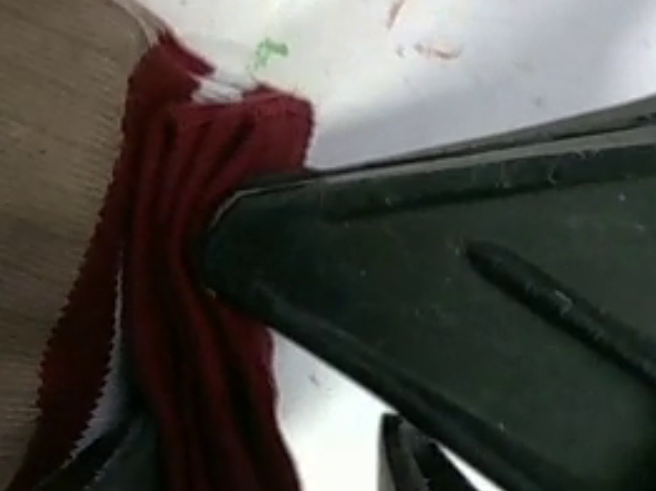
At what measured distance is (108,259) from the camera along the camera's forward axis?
0.132 m

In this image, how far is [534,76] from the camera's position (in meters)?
0.213

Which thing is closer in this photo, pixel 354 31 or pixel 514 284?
pixel 514 284

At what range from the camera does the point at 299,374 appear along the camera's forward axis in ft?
0.601

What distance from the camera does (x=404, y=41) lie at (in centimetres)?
17.7

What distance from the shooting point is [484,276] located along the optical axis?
0.408 feet

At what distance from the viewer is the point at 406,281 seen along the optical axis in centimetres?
12.7

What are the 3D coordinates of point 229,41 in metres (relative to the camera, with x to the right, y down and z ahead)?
(-0.015, -0.030, 0.147)

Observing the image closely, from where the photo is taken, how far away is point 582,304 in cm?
12.3

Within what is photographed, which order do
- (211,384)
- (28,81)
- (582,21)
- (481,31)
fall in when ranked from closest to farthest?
(28,81), (211,384), (481,31), (582,21)

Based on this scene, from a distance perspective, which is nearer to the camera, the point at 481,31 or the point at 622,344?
the point at 622,344

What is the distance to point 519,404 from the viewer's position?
127mm

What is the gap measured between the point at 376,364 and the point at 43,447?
4.6 centimetres

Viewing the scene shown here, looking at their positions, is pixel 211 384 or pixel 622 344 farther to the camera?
pixel 211 384

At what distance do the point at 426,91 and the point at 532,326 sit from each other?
2.90 inches

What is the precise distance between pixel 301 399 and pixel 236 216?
68 mm

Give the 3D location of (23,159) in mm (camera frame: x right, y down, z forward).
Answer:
(-37, -10, 119)

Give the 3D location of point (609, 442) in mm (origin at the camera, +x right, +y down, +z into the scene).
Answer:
(37, 26, 126)

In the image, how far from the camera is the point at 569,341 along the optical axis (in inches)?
4.89

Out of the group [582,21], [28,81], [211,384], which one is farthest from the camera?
[582,21]

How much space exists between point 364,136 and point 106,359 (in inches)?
2.60

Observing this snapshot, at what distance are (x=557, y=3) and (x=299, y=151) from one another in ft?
0.294

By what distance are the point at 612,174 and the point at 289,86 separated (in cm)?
6.0
